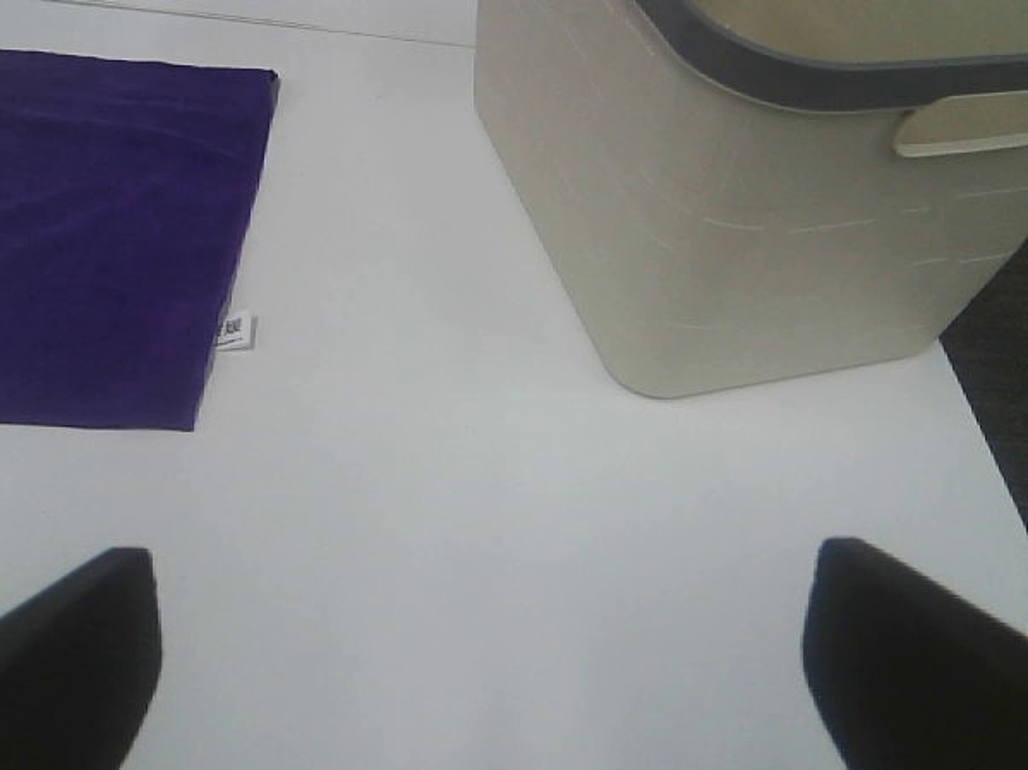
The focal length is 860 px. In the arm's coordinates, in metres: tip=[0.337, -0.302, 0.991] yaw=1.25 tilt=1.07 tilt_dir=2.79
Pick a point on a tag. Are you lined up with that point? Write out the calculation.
Tag: at (234, 331)
Where the gripper would land, going straight down: below the image
Gap right in the image ≈ -0.109 m
Gap up in the image ≈ 0.265 m
Image right, in the arm's axes = (cos(yaw), sin(yaw)) = (cos(1.25), sin(1.25)) = (0.315, 0.949)
Image up, in the arm's axes = (-sin(yaw), cos(yaw)) = (-0.949, 0.315)
Move = gap right × image right + gap up × image up = -0.109 × (0.315, 0.949) + 0.265 × (-0.949, 0.315) = (-0.286, -0.020) m
New position = tip + move = (0.337, -0.302) + (-0.286, -0.020) = (0.051, -0.322) m
Length of the move = √((-0.286)² + (-0.020)²) = 0.287 m
Lined up (within 0.02 m)? 0.287 ≥ 0.02, so no
